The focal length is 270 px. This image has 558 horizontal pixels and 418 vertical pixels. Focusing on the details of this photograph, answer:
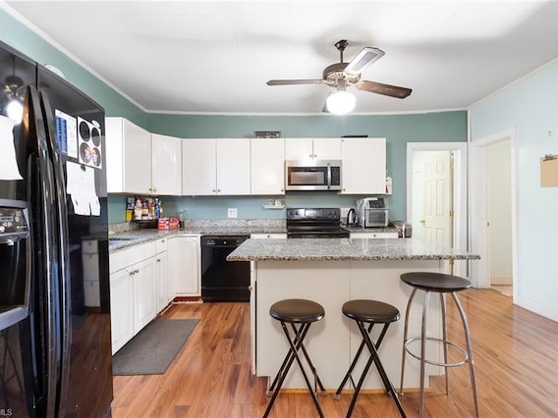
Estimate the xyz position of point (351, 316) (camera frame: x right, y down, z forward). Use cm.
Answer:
(38, 57, 142)

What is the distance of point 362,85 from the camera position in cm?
226

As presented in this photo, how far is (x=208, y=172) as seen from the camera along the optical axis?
3.70 meters

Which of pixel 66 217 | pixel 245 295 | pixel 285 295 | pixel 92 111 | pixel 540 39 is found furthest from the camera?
pixel 245 295

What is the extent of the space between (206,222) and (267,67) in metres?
2.30

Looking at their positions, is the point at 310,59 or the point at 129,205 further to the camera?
the point at 129,205

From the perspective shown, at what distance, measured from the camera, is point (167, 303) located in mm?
3187

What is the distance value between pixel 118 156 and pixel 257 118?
6.51 feet

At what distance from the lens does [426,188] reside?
4.51m

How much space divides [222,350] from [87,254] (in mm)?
1490

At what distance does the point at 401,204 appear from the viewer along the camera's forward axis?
3.96m

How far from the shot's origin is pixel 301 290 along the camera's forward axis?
1700 mm

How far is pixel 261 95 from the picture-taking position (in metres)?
3.31

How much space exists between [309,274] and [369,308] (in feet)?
1.32

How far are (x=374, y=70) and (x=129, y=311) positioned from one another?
3199 millimetres

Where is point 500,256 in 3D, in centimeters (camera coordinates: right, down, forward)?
(328, 70, 393)

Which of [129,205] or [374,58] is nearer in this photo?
[374,58]

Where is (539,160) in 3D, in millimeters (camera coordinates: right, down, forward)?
(2729, -508, 2769)

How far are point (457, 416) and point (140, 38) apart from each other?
3.40 metres

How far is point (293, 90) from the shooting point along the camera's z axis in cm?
315

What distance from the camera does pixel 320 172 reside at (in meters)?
3.60

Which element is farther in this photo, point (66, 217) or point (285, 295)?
point (285, 295)

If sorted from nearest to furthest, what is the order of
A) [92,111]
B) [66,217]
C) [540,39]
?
[66,217] < [92,111] < [540,39]
